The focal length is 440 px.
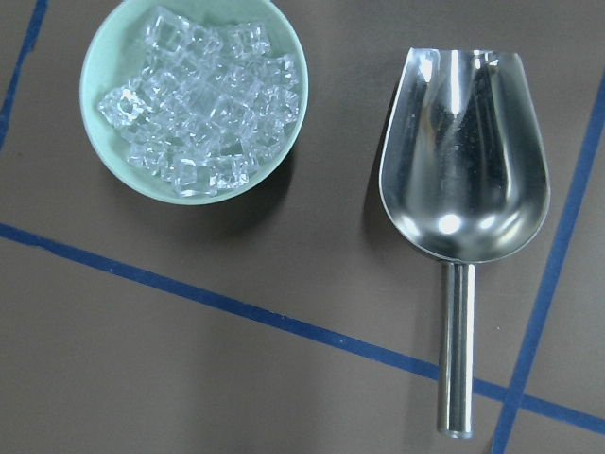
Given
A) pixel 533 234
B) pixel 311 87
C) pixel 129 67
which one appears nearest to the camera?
pixel 533 234

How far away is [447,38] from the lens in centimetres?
29.9

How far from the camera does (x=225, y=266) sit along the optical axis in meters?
0.306

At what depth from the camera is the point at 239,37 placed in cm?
27.1

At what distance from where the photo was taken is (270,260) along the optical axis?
0.997ft

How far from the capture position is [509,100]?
268mm

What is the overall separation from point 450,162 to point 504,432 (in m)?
0.182

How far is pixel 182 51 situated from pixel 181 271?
0.481ft

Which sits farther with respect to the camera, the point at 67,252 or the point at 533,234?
the point at 67,252

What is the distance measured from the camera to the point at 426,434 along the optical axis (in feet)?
0.961

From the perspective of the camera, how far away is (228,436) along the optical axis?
302 millimetres

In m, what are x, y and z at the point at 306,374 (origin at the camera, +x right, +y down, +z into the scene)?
(0.002, 0.102, 0.300)

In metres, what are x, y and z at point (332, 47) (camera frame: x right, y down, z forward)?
(0.020, -0.124, 0.305)

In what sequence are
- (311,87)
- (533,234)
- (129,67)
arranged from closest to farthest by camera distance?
(533,234), (129,67), (311,87)

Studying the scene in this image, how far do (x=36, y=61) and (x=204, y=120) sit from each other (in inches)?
6.02

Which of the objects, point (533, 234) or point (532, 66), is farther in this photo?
point (532, 66)

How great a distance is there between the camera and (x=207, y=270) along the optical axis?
307 millimetres

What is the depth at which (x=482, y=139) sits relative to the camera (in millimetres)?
271

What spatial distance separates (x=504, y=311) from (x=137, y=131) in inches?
10.46

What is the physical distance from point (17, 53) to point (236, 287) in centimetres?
23.9

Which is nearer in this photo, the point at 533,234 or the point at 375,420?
the point at 533,234

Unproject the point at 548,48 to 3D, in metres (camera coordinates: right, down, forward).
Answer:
(0.165, -0.119, 0.294)

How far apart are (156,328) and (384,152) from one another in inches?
7.76
